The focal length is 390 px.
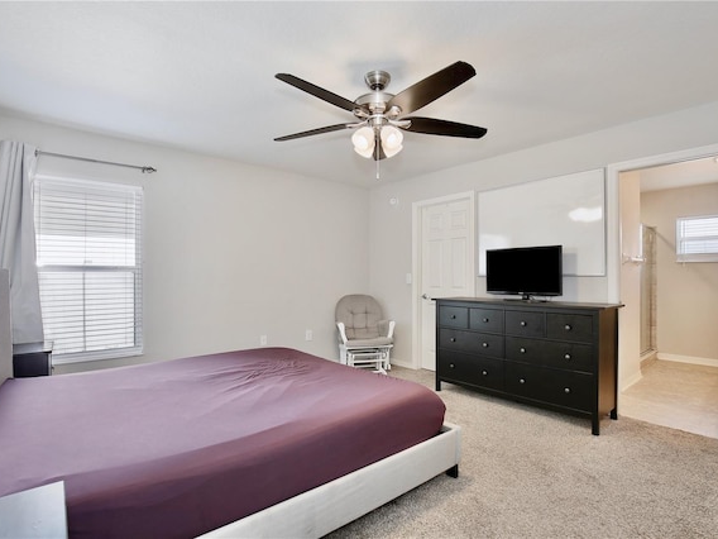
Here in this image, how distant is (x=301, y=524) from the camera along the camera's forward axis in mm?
1562

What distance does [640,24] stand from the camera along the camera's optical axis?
1.95 m

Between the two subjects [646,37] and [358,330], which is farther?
[358,330]

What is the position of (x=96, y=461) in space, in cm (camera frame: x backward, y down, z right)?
(-134, 65, -89)

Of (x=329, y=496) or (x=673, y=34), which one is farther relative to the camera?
(x=673, y=34)

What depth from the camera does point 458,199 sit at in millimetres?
4559

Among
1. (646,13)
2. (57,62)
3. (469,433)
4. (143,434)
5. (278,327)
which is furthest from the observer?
(278,327)

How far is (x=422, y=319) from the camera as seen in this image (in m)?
5.06

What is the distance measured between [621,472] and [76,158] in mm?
4745

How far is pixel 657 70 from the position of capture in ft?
7.83

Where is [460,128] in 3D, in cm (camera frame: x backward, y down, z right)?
(-241, -87, 63)

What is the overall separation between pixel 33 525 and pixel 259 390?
3.98ft

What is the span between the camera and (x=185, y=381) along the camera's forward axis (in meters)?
2.36

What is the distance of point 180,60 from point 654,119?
352 centimetres

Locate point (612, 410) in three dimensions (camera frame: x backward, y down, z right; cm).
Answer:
(-322, 118, 212)

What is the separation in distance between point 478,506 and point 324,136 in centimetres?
303

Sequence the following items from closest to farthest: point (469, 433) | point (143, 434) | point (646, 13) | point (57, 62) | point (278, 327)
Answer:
point (143, 434), point (646, 13), point (57, 62), point (469, 433), point (278, 327)

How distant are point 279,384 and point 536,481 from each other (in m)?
1.60

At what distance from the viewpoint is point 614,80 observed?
8.25 feet

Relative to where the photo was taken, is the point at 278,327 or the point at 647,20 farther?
the point at 278,327

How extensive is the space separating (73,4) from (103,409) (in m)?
1.90

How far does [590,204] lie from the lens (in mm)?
3470

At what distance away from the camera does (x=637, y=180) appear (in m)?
4.34
